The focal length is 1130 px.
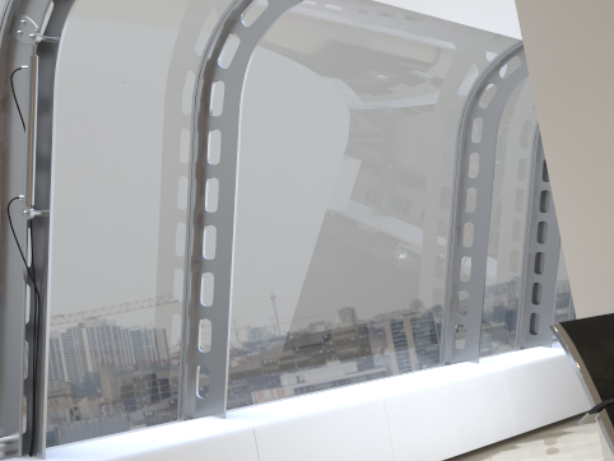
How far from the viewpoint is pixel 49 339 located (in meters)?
5.73

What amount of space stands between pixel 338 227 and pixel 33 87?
3396 millimetres

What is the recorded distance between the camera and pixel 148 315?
683 centimetres

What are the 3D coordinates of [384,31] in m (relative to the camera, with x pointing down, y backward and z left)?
(-1.40, -8.21, -0.53)

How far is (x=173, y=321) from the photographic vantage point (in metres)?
7.03

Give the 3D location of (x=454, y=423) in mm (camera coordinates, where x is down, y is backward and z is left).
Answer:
(1508, -8910, -1141)

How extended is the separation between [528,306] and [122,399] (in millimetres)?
5621

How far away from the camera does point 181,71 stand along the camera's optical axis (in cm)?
689

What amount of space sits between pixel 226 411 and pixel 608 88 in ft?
10.1

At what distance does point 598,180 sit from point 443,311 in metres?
4.71

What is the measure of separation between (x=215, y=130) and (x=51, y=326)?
1.79 m

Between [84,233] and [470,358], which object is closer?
[84,233]

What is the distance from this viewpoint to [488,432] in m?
9.34

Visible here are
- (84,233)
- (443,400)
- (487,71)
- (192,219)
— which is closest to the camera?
(84,233)

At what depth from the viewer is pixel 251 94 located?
7494mm

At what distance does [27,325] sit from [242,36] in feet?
7.43

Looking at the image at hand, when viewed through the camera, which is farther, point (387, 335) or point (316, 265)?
point (387, 335)

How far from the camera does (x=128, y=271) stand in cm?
665

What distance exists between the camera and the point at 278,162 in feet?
25.6

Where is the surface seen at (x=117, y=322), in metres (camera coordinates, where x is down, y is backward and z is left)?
(0.54, -6.61, 1.12)

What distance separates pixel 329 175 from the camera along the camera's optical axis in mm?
8341

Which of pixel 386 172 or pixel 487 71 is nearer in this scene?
pixel 386 172

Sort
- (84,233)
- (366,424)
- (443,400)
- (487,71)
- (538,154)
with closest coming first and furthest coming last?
(84,233)
(366,424)
(443,400)
(487,71)
(538,154)
